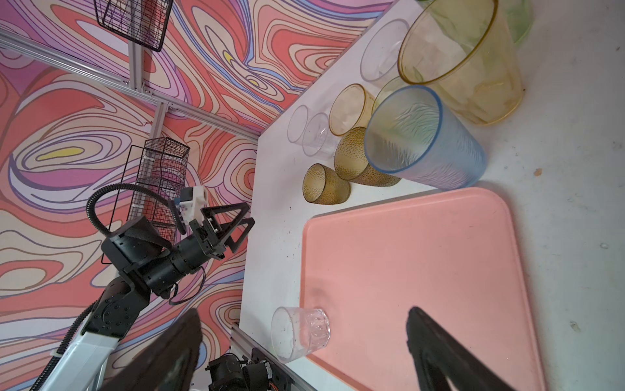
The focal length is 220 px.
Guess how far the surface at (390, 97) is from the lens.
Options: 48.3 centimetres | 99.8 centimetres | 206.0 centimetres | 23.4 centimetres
23.4 centimetres
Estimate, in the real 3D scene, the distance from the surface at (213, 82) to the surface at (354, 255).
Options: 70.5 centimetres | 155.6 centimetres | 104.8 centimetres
70.5 centimetres
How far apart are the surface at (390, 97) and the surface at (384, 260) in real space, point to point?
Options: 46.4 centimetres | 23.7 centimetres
23.7 centimetres
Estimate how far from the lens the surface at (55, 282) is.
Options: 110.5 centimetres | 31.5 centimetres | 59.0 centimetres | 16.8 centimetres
59.0 centimetres
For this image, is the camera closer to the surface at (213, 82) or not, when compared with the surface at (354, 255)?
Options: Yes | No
No
